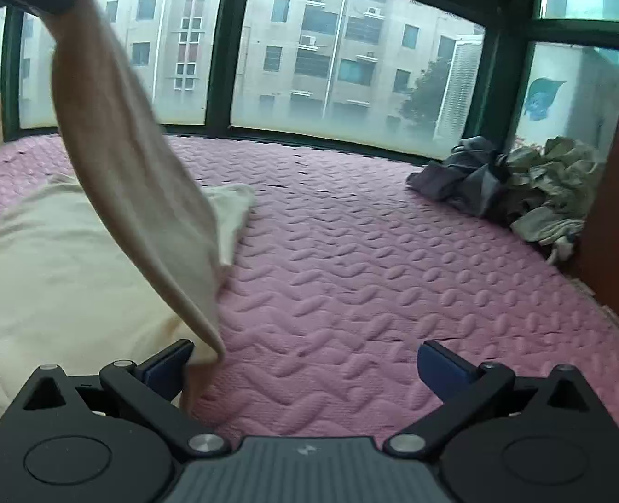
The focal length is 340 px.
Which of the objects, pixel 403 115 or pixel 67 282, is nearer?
pixel 67 282

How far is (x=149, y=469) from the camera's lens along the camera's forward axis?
44mm

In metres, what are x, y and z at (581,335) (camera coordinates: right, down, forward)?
(0.263, 0.079, 0.245)

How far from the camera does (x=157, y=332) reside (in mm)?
177

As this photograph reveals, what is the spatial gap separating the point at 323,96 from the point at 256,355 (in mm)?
671

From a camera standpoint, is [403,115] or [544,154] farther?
[403,115]

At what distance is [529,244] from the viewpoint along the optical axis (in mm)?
429

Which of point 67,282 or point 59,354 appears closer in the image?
point 59,354

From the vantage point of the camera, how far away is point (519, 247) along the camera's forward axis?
0.413 meters

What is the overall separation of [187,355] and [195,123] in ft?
2.382

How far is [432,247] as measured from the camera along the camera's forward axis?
1.190ft

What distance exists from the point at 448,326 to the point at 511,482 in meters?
0.212

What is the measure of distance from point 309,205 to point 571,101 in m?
0.867

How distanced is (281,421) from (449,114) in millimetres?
818

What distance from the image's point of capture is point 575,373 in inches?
2.70

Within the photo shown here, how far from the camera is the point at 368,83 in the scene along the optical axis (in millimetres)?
706

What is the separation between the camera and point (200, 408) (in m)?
0.148

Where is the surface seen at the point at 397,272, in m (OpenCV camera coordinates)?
(0.080, 0.019, 0.301)

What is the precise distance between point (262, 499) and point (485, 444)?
0.041 m

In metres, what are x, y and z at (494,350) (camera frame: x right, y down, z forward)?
(0.137, 0.072, 0.219)

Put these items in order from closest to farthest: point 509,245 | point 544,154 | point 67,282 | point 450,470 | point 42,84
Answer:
point 450,470, point 67,282, point 509,245, point 544,154, point 42,84

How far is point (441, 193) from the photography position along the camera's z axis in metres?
0.521

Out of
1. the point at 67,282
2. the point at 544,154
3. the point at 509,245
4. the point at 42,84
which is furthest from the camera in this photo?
the point at 42,84
